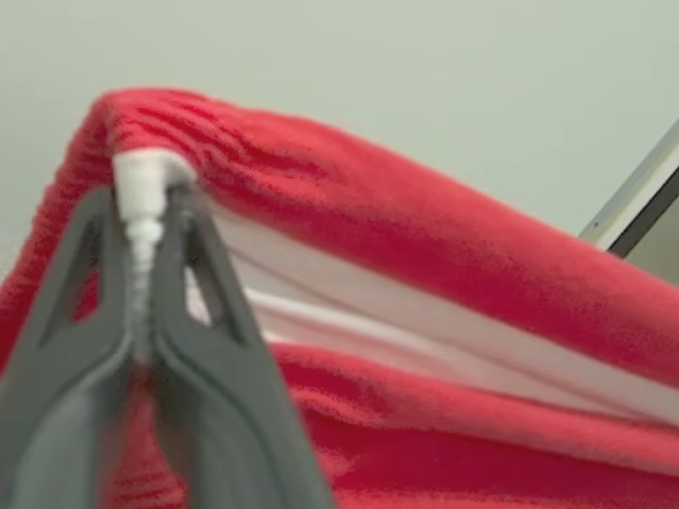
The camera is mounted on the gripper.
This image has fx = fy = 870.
Question: Tell me the distance between the camera and point column 225, row 357.
1) 1.3 inches
2) 3.1 inches
3) 2.0 inches
Answer: 2)

Question: From the camera's point of view, is point column 517, row 32 or point column 312, row 41 farther away?
1) point column 517, row 32
2) point column 312, row 41
Answer: 1)

Question: Is point column 494, row 83 nearer the camera than point column 282, row 22 is?
1) No
2) Yes
Answer: 1)

